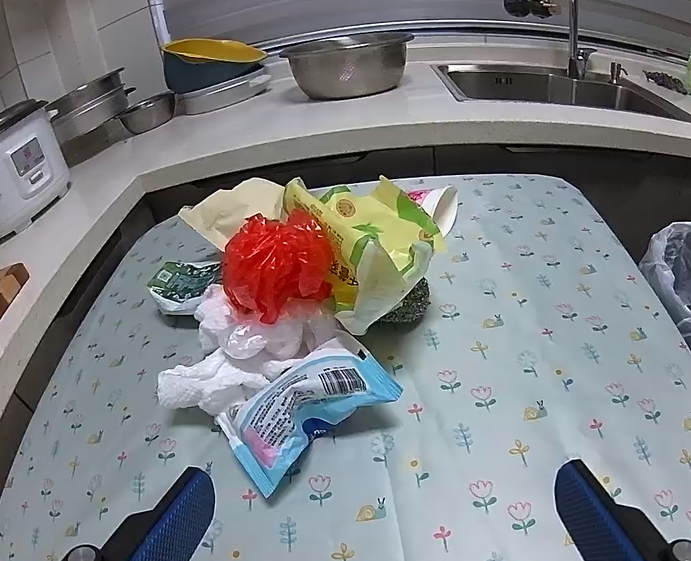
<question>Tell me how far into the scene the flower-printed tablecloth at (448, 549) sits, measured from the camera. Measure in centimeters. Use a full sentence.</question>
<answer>Looking through the camera, the flower-printed tablecloth at (448, 549) is about 20.9 cm away.</answer>
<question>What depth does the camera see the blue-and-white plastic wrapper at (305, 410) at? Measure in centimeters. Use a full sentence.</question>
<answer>In camera coordinates, the blue-and-white plastic wrapper at (305, 410) has a depth of 27.3 cm.</answer>
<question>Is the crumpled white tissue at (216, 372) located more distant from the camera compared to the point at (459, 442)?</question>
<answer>Yes.</answer>
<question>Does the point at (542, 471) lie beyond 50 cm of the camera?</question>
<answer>No.</answer>
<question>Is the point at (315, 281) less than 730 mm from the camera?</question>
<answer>Yes.</answer>
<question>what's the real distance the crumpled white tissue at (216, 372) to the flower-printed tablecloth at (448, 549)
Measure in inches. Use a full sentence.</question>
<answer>In the real scene, the crumpled white tissue at (216, 372) and the flower-printed tablecloth at (448, 549) are separated by 8.4 in, point to point.</answer>
